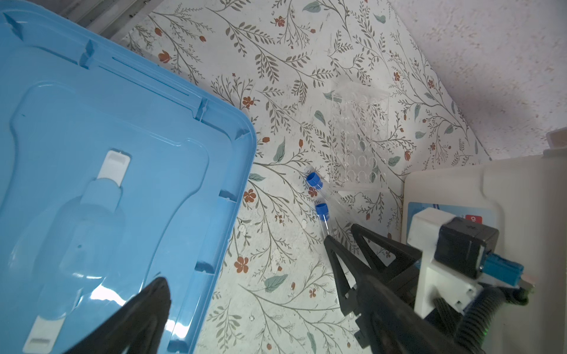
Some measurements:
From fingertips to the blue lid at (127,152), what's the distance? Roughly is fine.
Roughly 18 cm
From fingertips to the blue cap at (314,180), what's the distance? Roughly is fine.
Roughly 18 cm
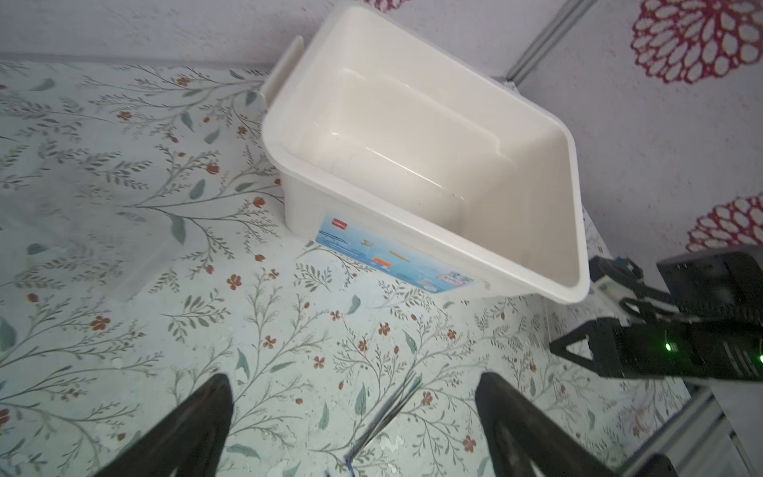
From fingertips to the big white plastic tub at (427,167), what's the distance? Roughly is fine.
Roughly 42 cm
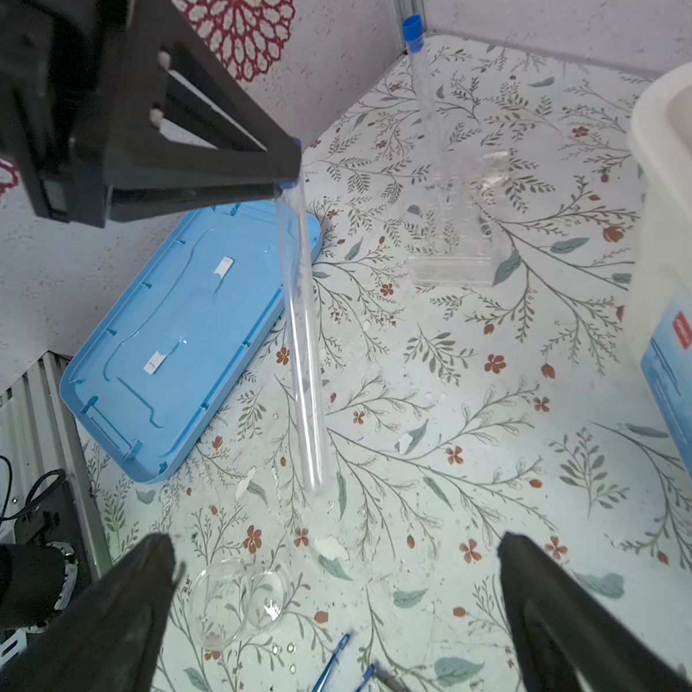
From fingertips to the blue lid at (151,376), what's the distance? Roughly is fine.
Roughly 43 cm
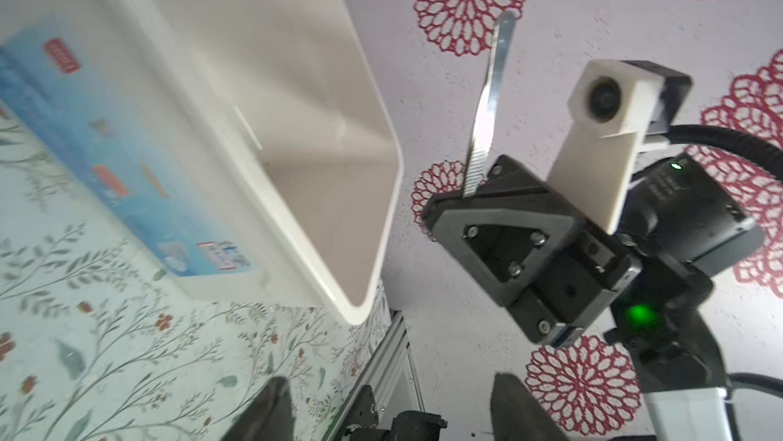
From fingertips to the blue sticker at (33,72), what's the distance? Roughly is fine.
Roughly 26 cm
